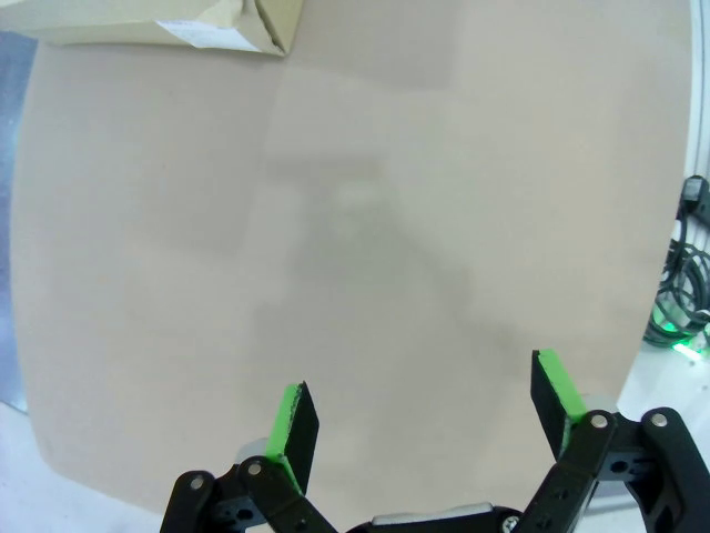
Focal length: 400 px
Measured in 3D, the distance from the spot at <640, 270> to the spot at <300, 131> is 31.1 centimetres.
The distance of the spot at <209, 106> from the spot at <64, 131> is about 13.4 centimetres.
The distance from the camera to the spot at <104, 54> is 24.1 centimetres.
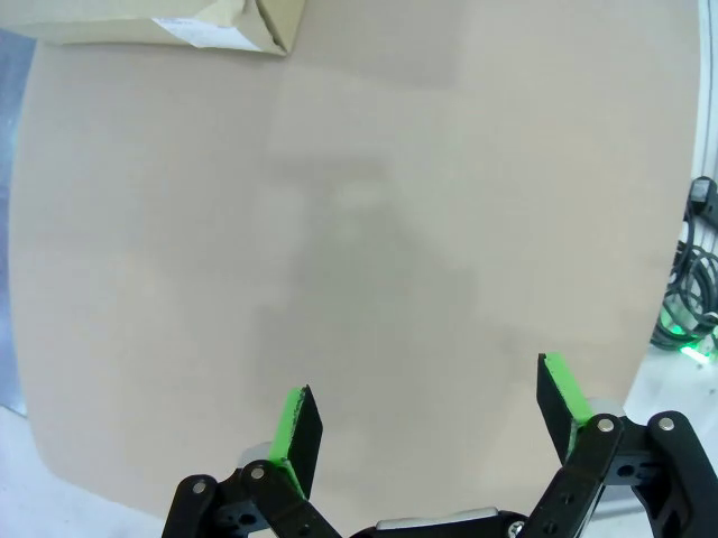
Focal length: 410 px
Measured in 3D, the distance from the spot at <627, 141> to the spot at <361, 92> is 21.9 centimetres.
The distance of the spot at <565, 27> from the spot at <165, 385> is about 43.5 centimetres.
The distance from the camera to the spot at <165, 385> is 30.5 centimetres.
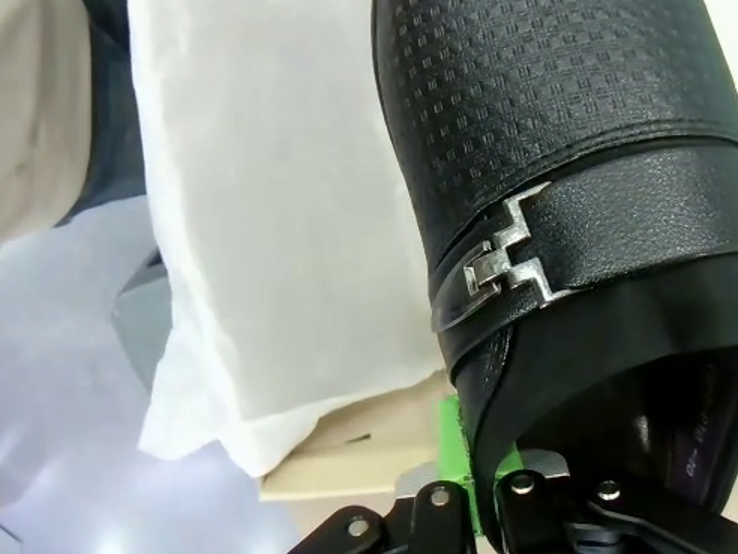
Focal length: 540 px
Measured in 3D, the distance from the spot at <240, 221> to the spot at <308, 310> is 5.9 centimetres.
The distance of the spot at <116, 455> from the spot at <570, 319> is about 176.9 centimetres.
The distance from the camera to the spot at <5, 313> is 139.3 centimetres.
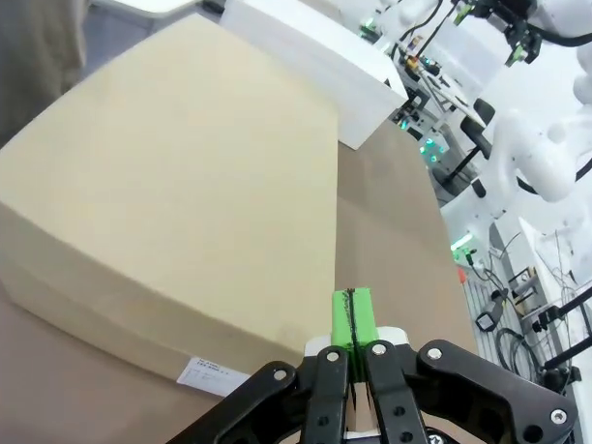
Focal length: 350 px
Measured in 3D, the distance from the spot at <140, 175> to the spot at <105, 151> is 2.6 centimetres.
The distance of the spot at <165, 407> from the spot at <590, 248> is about 124.7 centimetres.
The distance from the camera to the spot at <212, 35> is 34.2 centimetres.
